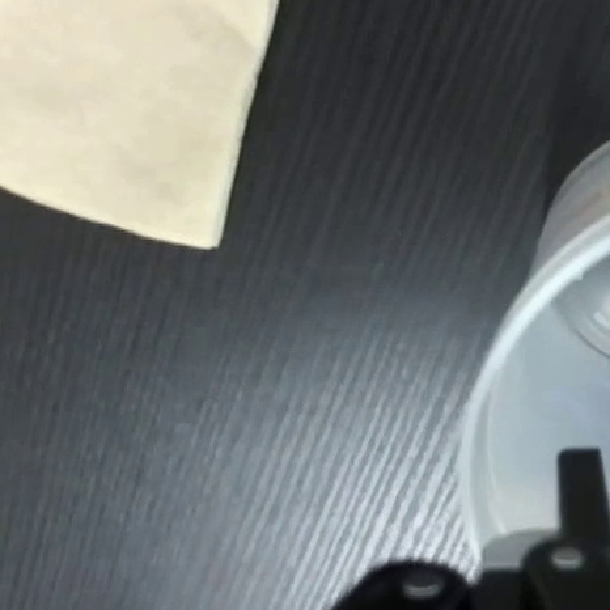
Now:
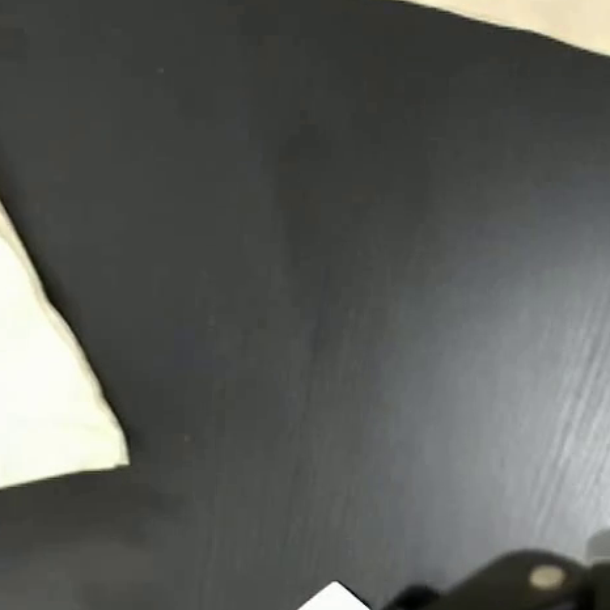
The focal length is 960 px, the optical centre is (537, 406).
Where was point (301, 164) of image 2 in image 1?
out of view
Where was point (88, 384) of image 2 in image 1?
out of view
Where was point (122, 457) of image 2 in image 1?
out of view
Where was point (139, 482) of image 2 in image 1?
out of view
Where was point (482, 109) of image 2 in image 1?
out of view
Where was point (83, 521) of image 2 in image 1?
out of view
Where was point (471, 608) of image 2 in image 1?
on the gripper
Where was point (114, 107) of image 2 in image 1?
out of view
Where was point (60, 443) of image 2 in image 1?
out of view
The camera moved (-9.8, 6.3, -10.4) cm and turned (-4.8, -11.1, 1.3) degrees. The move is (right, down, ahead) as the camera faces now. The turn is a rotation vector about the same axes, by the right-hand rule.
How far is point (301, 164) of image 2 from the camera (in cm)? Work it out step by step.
Same point in image 1: out of view, so can't triangulate
Depth ≈ 40.1 cm
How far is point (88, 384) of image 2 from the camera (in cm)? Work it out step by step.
Same point in image 1: out of view, so can't triangulate
Depth ≈ 47.4 cm
